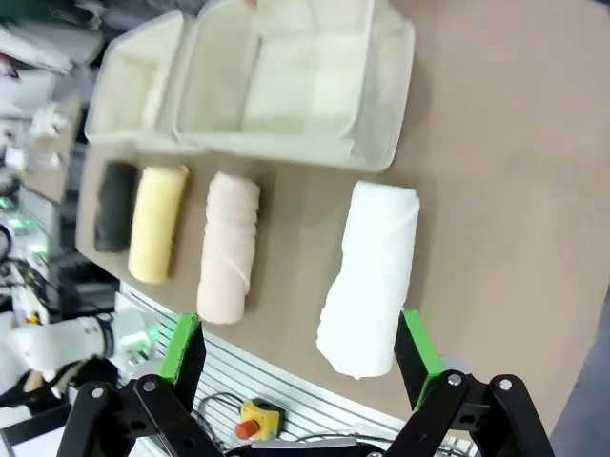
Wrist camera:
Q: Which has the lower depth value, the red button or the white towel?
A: the white towel
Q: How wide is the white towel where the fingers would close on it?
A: 7.7 cm
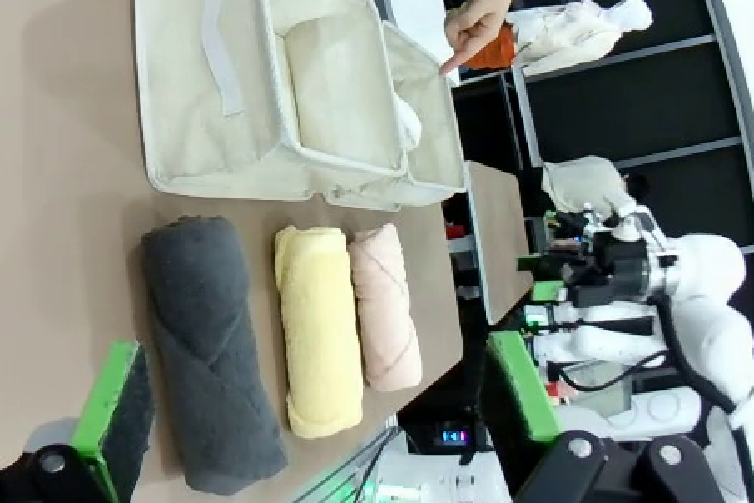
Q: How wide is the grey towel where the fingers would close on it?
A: 7.5 cm
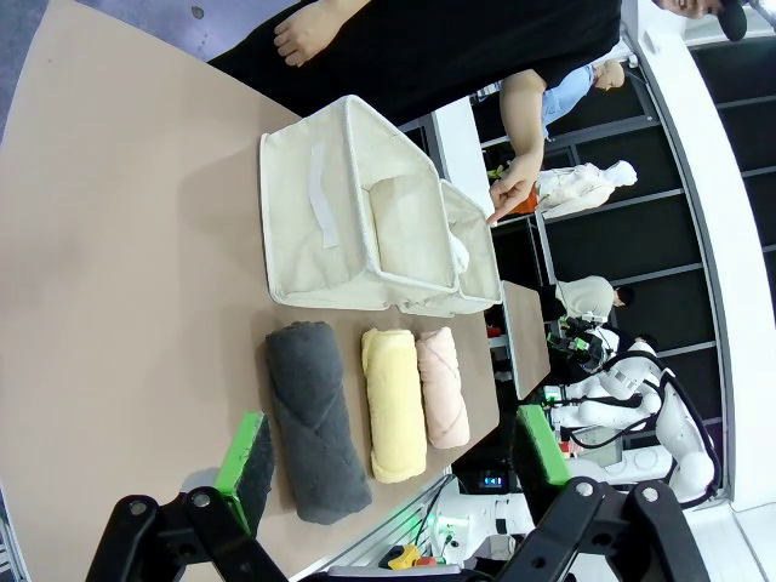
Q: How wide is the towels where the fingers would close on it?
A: 7.7 cm
